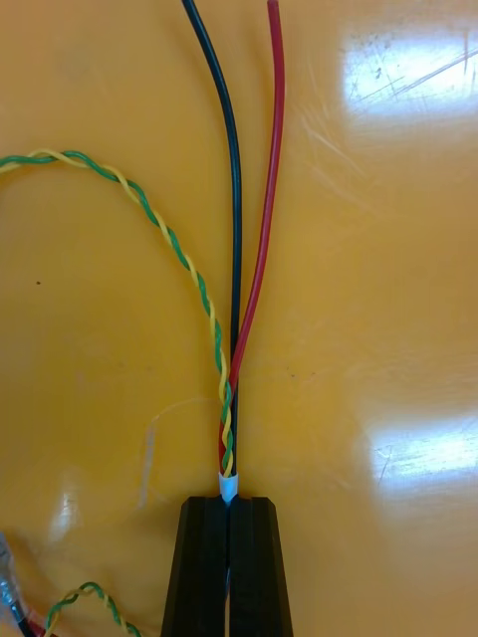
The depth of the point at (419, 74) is 0.078 m.
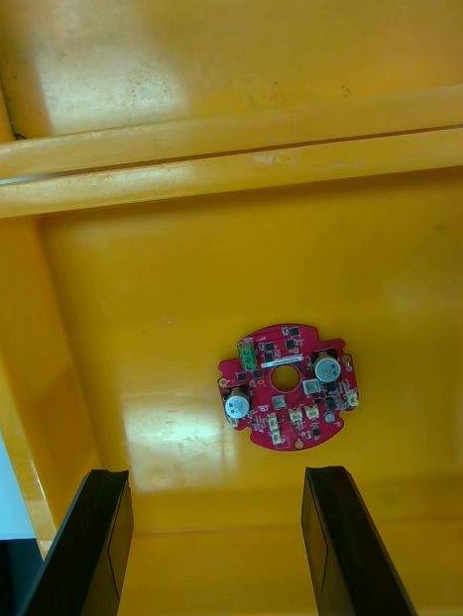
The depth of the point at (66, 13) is 0.203 m.
